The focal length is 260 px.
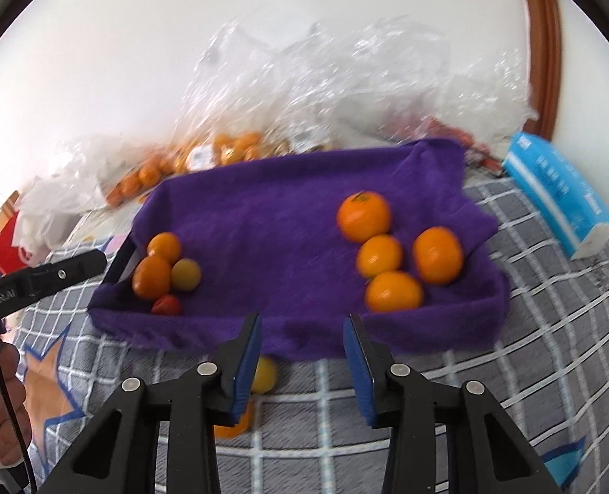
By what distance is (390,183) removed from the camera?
0.854ft

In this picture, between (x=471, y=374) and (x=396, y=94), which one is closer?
(x=471, y=374)

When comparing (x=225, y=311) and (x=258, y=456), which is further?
(x=225, y=311)

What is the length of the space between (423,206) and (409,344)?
141mm

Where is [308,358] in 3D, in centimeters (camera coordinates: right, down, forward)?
(0.3, 7.1, 15.4)

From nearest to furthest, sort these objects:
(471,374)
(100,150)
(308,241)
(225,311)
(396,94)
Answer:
(471,374) → (225,311) → (308,241) → (396,94) → (100,150)

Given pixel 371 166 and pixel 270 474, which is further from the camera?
pixel 371 166

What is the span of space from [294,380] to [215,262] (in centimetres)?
12.8

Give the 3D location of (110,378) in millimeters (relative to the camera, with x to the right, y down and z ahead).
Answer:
(-167, 111, 154)

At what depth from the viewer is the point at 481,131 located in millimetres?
300

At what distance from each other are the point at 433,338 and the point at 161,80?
1.729 feet

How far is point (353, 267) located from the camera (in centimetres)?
19.8

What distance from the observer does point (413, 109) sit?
259mm

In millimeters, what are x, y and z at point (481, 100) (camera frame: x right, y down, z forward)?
(270, -227, 278)

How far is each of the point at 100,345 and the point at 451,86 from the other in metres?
0.579

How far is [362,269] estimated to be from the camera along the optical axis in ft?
0.596

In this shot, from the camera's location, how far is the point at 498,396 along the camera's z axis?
10.8 cm

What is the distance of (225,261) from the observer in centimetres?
22.5

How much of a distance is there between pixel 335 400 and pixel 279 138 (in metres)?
0.297

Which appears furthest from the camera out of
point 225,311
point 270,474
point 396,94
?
point 396,94

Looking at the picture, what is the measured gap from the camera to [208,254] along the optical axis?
9.22 inches

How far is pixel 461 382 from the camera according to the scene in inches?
4.91

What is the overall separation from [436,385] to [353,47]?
32.3 centimetres
